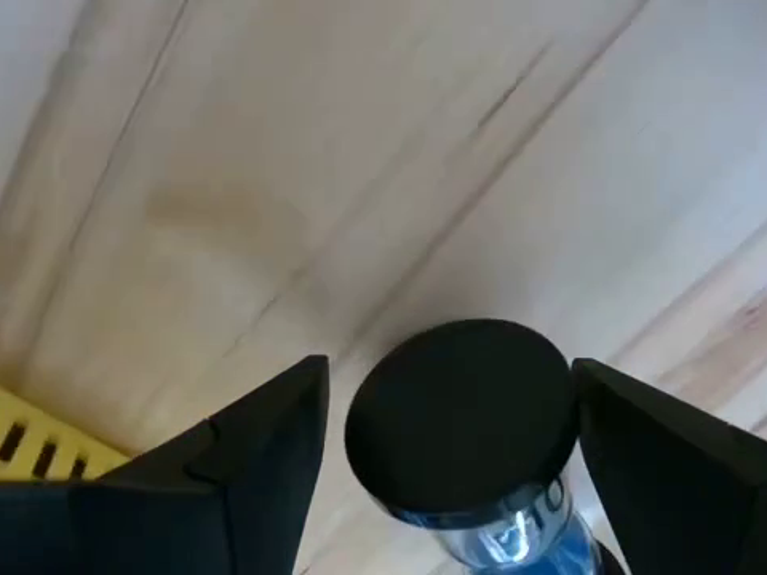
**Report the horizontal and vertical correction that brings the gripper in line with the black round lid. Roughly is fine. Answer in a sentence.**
The planar move that aligns the end effector with the black round lid is 0 mm to the right and 2 mm down.

